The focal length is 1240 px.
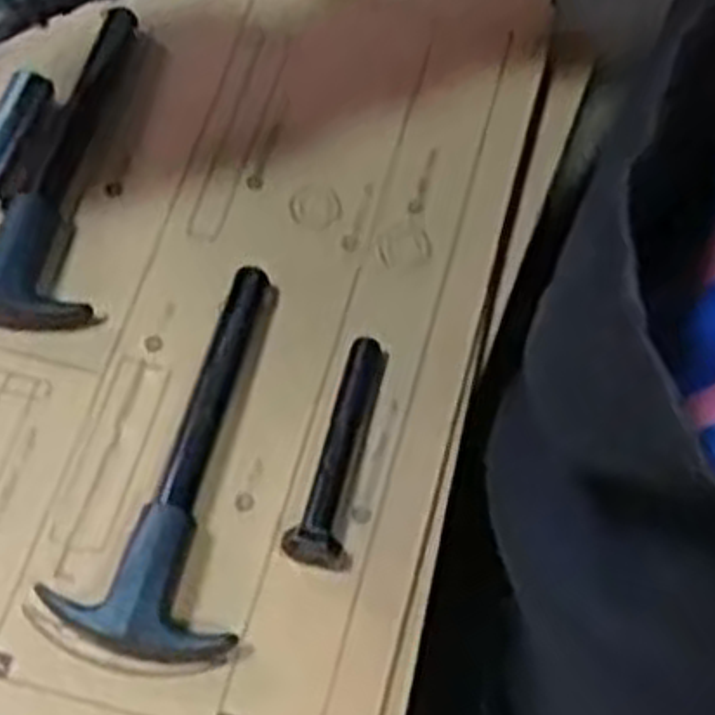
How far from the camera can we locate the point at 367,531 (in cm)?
36.7

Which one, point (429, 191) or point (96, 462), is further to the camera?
point (429, 191)

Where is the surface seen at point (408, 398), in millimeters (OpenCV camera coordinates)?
(16, 13, 392)

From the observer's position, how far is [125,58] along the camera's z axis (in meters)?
0.458

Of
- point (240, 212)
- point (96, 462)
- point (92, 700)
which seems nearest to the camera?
point (92, 700)

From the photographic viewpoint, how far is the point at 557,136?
456 millimetres

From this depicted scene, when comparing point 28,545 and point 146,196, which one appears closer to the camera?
point 28,545

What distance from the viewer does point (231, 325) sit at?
393 millimetres

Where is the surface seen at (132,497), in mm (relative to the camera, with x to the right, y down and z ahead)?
(-68, 42, 371)

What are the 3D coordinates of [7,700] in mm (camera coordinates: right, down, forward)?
(-97, 95, 335)

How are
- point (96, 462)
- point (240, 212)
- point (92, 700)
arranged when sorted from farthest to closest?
point (240, 212), point (96, 462), point (92, 700)

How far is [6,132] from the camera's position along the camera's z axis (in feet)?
1.407

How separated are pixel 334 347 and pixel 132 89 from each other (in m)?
0.130

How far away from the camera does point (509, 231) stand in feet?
1.408

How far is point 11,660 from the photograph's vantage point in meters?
0.341

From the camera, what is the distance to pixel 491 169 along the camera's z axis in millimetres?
439

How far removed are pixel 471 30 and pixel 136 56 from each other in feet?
0.401

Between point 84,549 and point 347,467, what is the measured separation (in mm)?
83

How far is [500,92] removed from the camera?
17.93 inches

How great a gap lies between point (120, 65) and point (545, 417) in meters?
0.254

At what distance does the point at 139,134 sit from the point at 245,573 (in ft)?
0.560

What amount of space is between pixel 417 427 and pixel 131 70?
17.5 centimetres

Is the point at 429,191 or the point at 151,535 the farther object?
the point at 429,191
